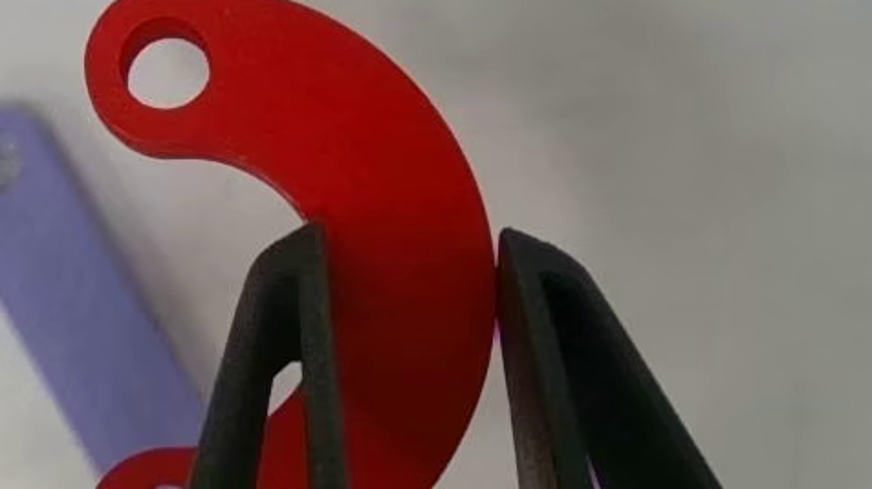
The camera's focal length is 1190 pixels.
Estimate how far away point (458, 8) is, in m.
0.181
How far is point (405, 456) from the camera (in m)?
0.136
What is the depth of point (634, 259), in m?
0.177
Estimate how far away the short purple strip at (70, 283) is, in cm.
18.6
